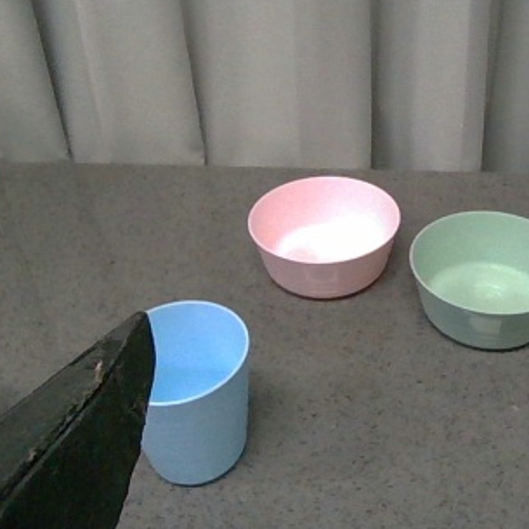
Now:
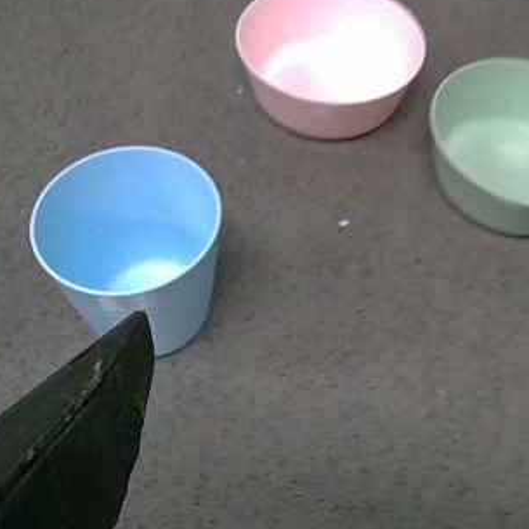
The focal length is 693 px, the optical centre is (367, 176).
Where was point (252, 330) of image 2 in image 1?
[284, 453]
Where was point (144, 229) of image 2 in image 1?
[188, 377]
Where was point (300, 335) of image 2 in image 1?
[326, 452]
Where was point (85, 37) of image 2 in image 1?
[127, 250]
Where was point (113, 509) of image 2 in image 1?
on the gripper
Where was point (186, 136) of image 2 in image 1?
hidden
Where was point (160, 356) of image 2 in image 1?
[208, 483]
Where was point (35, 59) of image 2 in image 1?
[88, 271]
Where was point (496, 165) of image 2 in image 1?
[475, 299]
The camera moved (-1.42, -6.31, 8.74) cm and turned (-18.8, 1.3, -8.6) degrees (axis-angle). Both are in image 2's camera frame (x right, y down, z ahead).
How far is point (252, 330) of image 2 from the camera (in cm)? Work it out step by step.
Match in image 1: (284, 453)
Lens distortion: small
With the camera's turn undone = (284, 453) rotated by (18.8, -1.3, 8.6) degrees = (253, 198)
Parallax in y = 198 - 330 = -132 px
Pixels from centre = 198 - 176 = 22 px
Depth = (focal length * move down - pixels from centre * move ahead) / parallax = (693 * (-6.31) - 22 * 8.74) / (-132) = (-4372.83 - 192.28) / (-132) = -4565.11 / (-132) = 34.6 cm
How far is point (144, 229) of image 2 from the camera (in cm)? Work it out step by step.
Match in image 1: (188, 377)
Lens distortion: small
With the camera's turn undone = (188, 377) rotated by (18.8, -1.3, 8.6) degrees = (167, 116)
Parallax in y = 116 - 229 = -113 px
Pixels from centre = 116 - 176 = -60 px
Depth = (focal length * move down - pixels from centre * move ahead) / parallax = (693 * (-6.31) - (-60) * 8.74) / (-113) = (-4372.83 - (-524.4)) / (-113) = -3848.43 / (-113) = 34.1 cm
